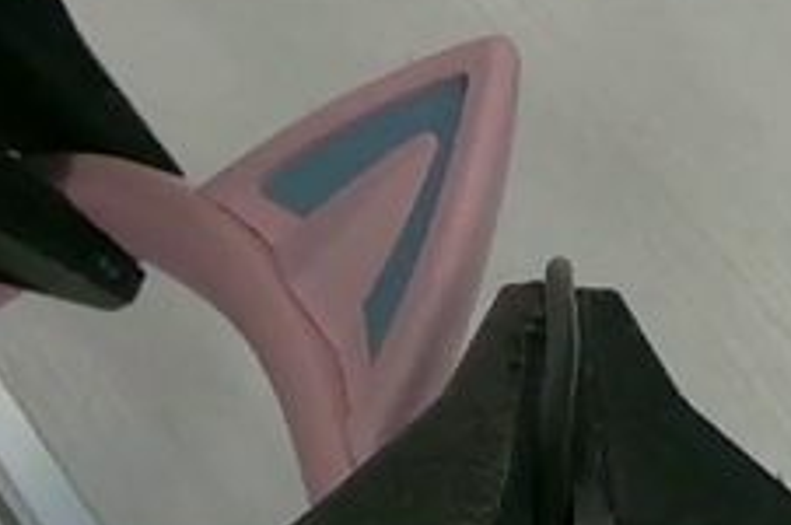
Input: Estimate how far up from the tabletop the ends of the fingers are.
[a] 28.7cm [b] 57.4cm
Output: a
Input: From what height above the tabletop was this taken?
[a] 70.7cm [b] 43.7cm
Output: b
